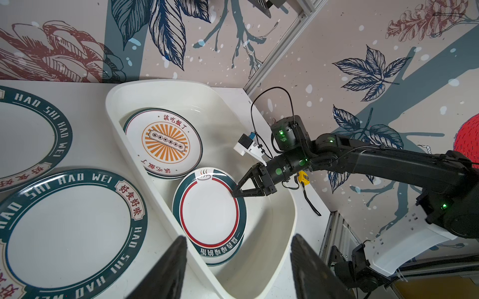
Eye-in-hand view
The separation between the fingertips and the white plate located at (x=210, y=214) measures thirty-two centimetres.
